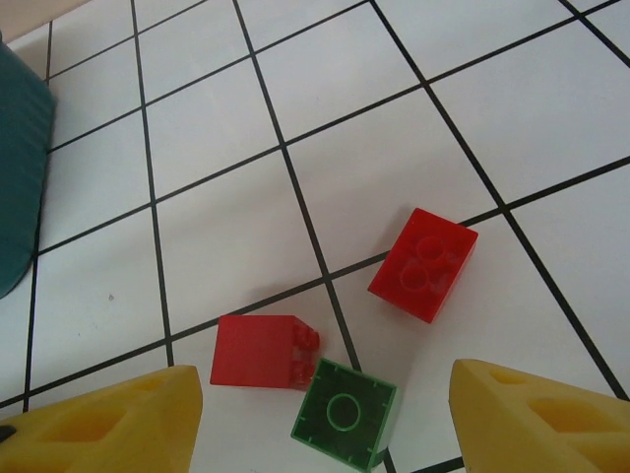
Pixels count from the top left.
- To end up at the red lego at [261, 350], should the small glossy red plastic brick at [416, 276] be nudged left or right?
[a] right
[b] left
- b
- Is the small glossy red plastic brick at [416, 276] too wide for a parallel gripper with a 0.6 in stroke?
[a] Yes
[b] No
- a
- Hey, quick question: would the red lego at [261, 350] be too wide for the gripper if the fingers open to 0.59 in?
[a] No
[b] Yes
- b
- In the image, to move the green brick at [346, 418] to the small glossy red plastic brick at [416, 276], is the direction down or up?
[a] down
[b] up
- b
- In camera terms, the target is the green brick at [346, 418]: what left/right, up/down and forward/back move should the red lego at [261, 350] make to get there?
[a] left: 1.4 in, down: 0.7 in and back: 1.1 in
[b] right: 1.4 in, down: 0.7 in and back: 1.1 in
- b
